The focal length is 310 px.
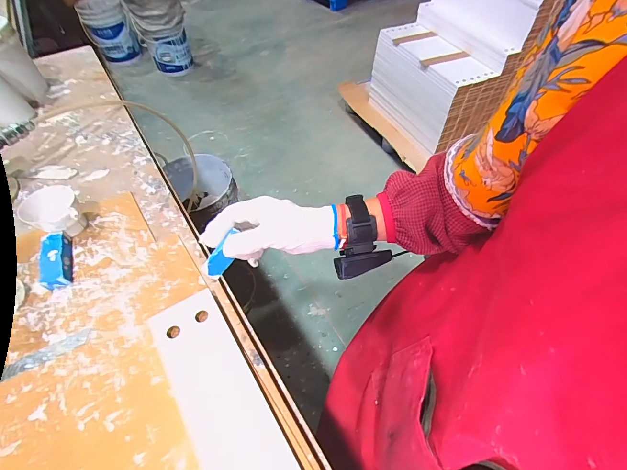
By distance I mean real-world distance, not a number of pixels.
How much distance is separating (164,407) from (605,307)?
0.353 m

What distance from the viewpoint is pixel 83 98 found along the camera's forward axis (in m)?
0.656

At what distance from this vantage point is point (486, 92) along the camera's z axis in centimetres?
128.3

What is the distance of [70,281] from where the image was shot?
38.2 centimetres

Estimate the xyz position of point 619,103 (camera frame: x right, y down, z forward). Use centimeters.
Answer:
(13.9, -6.0, 14.0)

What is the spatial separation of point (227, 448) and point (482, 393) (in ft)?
0.786

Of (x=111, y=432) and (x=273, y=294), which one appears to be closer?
(x=111, y=432)

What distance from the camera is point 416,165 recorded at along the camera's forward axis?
148.9 cm

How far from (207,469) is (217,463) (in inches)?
0.40

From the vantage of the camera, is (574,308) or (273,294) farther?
(273,294)

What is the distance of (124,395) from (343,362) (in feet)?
1.048

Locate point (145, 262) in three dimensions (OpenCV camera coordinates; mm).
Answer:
(-220, 36, 404)

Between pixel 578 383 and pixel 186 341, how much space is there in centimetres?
32.4

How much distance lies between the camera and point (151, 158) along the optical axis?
0.530m

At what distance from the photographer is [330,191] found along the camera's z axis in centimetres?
155.4

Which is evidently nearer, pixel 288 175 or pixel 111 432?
pixel 111 432

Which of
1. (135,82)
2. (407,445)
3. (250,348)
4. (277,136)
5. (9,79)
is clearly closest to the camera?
(407,445)

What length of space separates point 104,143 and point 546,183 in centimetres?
65.4

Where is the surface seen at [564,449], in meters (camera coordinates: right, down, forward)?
(0.142, 0.122, 0.175)

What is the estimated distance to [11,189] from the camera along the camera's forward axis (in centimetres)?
49.0

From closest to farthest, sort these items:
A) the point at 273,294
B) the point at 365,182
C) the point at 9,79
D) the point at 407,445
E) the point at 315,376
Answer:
the point at 407,445, the point at 9,79, the point at 315,376, the point at 273,294, the point at 365,182

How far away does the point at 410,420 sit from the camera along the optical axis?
0.294 meters

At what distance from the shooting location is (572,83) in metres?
0.155
